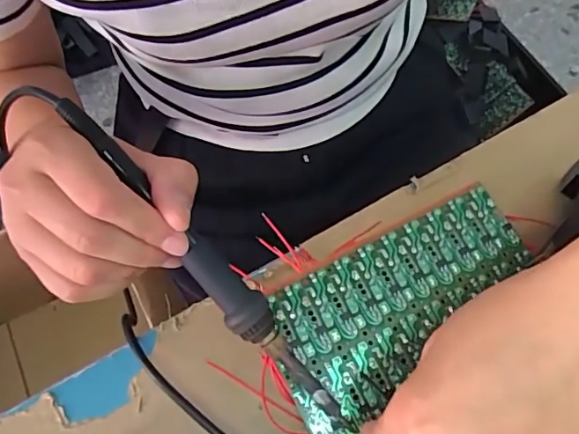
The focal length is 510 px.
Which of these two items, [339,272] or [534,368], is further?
[339,272]

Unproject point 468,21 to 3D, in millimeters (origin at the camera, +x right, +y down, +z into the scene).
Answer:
(306, -336, 865)

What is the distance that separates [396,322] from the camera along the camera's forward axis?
0.946ft

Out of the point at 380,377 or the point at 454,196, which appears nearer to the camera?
the point at 380,377

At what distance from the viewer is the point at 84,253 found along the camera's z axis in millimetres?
219

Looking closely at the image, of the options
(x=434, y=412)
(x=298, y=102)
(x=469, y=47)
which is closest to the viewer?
(x=434, y=412)

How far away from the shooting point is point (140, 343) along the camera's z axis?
11.91 inches

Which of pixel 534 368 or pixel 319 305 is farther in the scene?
pixel 319 305

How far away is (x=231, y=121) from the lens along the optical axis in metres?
0.420

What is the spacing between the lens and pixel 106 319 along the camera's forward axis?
1.059m

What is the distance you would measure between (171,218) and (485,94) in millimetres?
762

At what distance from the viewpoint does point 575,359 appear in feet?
0.632

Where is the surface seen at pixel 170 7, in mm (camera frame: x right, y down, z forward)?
(-66, -116, 276)

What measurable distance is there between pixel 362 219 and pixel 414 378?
0.480 ft

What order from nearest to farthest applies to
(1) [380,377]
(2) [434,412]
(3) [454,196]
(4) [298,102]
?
1. (2) [434,412]
2. (1) [380,377]
3. (3) [454,196]
4. (4) [298,102]

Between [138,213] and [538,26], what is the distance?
56.77 inches

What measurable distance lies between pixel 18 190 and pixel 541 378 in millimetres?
225

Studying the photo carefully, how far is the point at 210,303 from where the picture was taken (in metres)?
0.315

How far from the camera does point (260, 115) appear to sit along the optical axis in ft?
1.337

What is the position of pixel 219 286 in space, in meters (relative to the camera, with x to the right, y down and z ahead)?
(-0.033, 0.033, 0.249)

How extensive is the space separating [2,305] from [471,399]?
3.418 ft

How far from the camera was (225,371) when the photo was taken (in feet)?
0.989

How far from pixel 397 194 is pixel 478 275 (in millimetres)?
75
